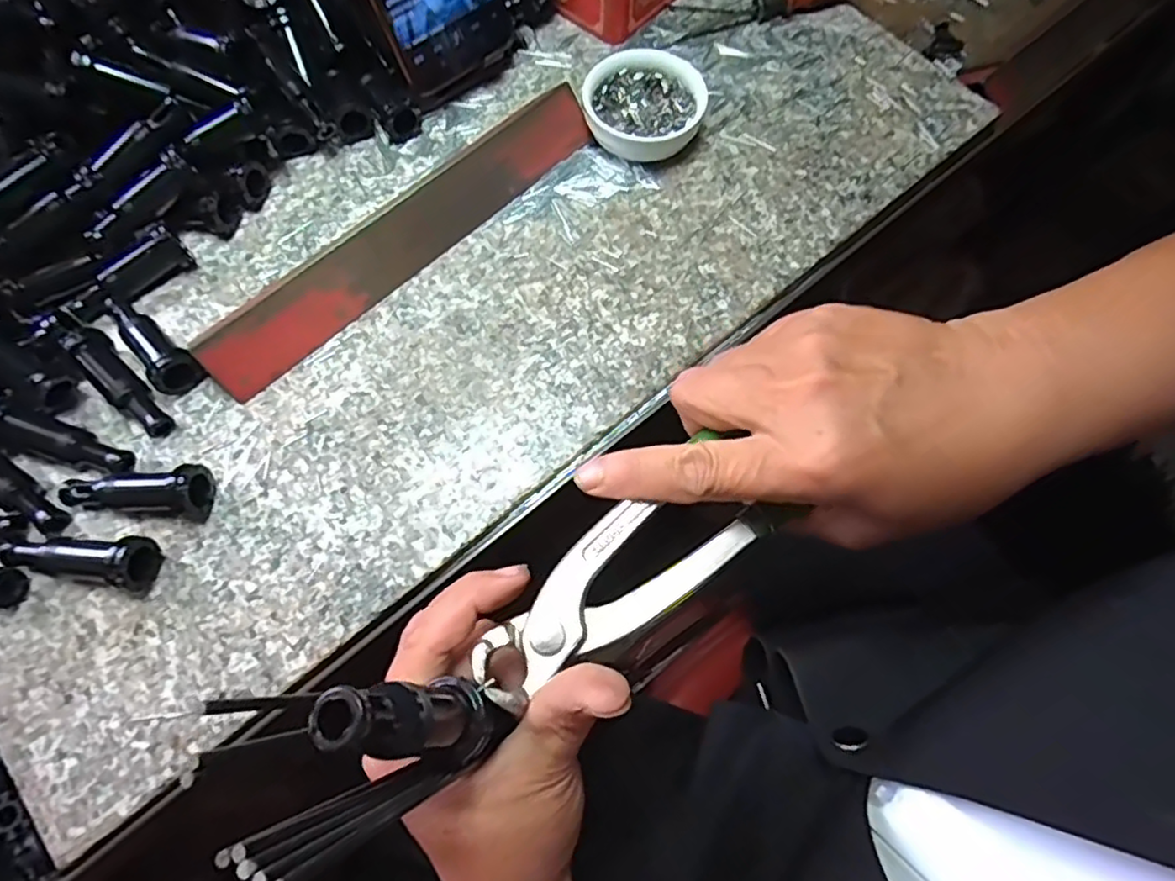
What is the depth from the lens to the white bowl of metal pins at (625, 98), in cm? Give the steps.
Edges: (581, 102), (708, 102)
Actual size across the view ≈ 7.6 cm
Apparent size = 708 − 581 = 127 px
Focal length ≈ 660 px
Distance from the camera = focal length × actual size ÷ apparent size = 660 × 7.6 ÷ 127 = 39.5 cm
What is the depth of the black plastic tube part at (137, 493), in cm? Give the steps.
Edges: (65, 482), (215, 499)
Actual size across the view ≈ 7.2 cm
Apparent size = √((215 − 65)² + (499 − 482)²) = 151 px
Distance from the camera = focal length × actual size ÷ apparent size = 660 × 7.2 ÷ 151 = 31.5 cm
